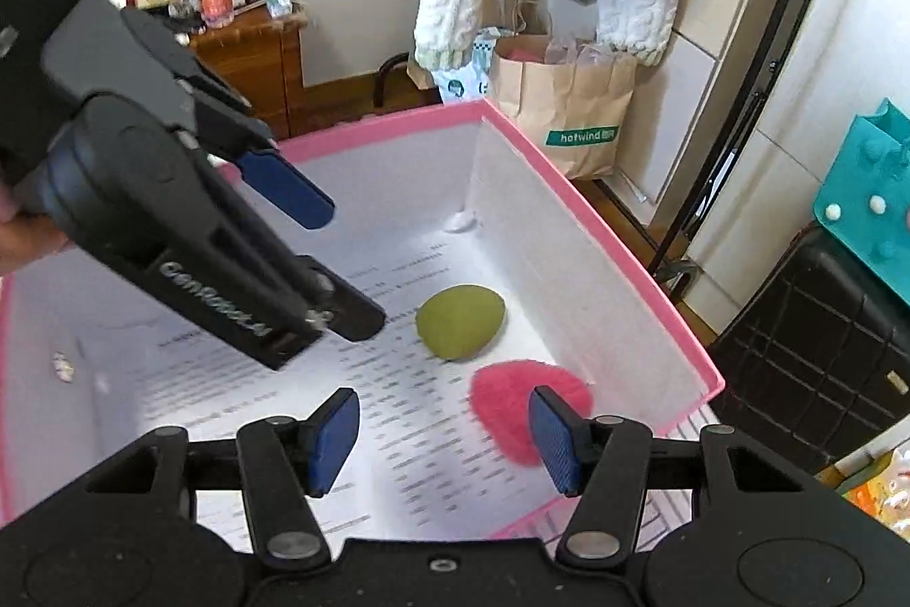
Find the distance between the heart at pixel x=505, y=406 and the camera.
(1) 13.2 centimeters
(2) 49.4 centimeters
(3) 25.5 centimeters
3
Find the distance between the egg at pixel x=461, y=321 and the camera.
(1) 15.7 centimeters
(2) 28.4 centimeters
2
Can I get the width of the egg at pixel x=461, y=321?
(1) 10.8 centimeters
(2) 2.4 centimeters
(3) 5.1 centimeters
3
